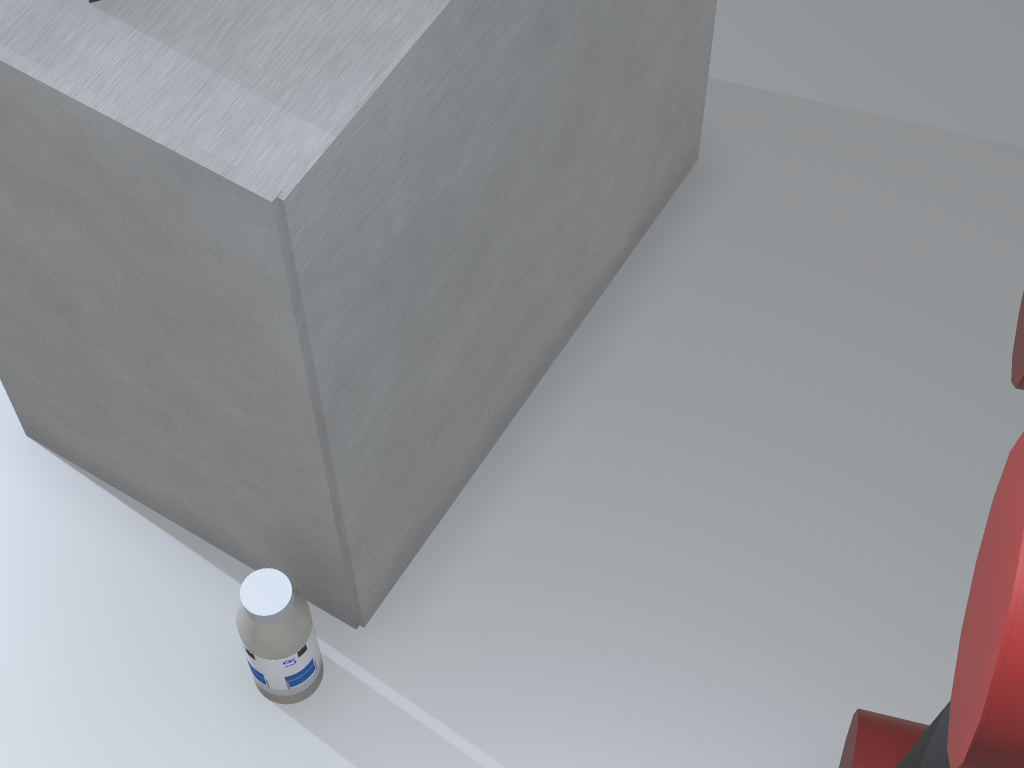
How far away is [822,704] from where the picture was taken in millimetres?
1212

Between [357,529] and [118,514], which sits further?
[118,514]

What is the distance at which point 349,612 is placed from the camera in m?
1.221

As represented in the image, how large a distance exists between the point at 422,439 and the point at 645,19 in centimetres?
28.4

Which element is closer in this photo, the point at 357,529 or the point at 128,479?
the point at 357,529

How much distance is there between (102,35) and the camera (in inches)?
35.10

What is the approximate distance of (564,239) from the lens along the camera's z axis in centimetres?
123.0

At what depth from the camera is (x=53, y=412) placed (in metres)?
1.242

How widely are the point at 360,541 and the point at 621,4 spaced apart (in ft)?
1.141

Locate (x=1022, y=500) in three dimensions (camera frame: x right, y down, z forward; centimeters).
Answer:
(15.0, 3.4, 57.2)

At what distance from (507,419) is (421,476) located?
124mm

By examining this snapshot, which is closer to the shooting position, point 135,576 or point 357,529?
point 357,529

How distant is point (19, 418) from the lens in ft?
4.243

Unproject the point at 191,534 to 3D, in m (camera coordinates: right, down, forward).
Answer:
(-0.210, 0.099, 1.276)

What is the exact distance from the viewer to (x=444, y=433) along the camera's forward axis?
119.9cm

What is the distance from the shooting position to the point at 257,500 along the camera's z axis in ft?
3.787

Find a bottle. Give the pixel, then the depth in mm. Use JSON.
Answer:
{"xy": [278, 637], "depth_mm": 1137}

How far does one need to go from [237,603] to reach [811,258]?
1.542 feet
